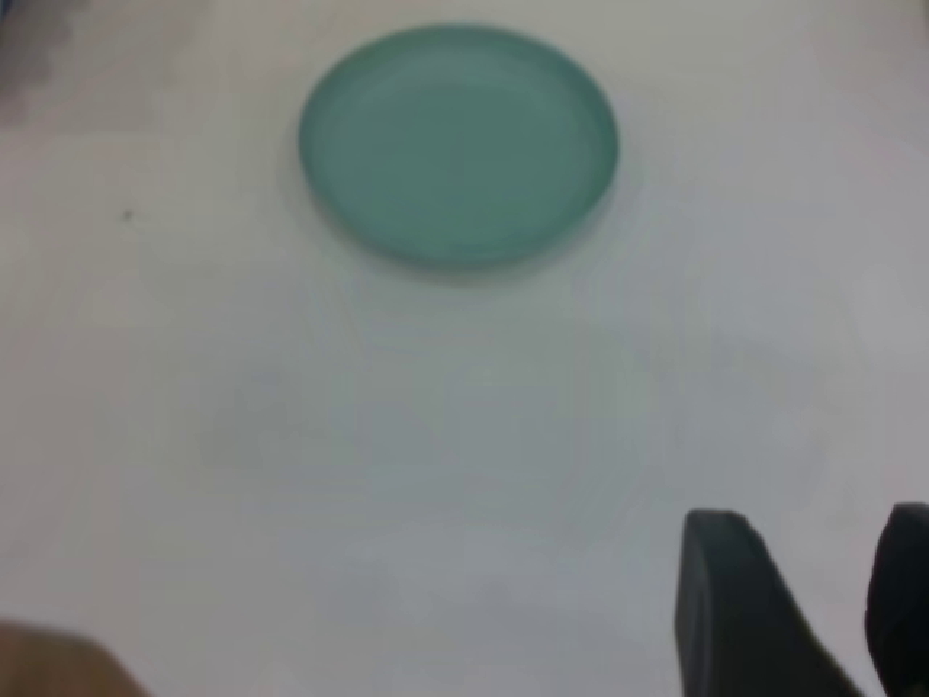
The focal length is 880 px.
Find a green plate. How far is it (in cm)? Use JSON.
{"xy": [459, 144], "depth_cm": 57.6}
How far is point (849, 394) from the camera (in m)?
0.493
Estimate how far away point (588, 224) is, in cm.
55.1
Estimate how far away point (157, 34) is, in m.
0.633
